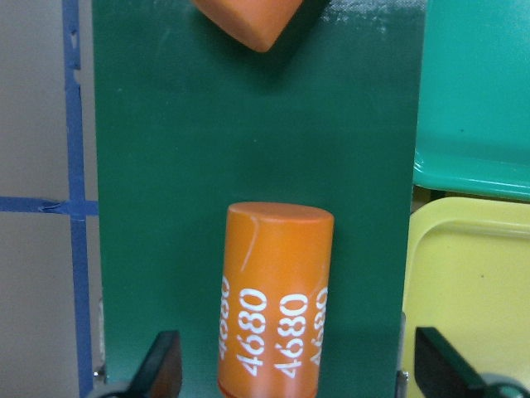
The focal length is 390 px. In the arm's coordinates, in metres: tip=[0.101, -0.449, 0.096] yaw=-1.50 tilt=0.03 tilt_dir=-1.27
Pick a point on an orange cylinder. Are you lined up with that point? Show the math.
Orange cylinder: pixel (278, 242)
Going straight down, the gripper lands at: (294, 337)
Gap right in the image ≈ -0.007 m
Gap up in the image ≈ 0.044 m
Image right, in the arm's axes = (cos(yaw), sin(yaw)) = (cos(-1.50), sin(-1.50)) = (0.071, -0.997)
Image up, in the arm's axes = (-sin(yaw), cos(yaw)) = (0.997, 0.071)
Move = gap right × image right + gap up × image up = -0.007 × (0.071, -0.997) + 0.044 × (0.997, 0.071) = (0.043, 0.010) m
Target = tip + move = (0.101, -0.449) + (0.043, 0.010) = (0.144, -0.439) m
Distance to move = √(0.043² + 0.010²) = 0.044 m
Lined up (within 0.02 m)? 0.044 ≥ 0.02, so no
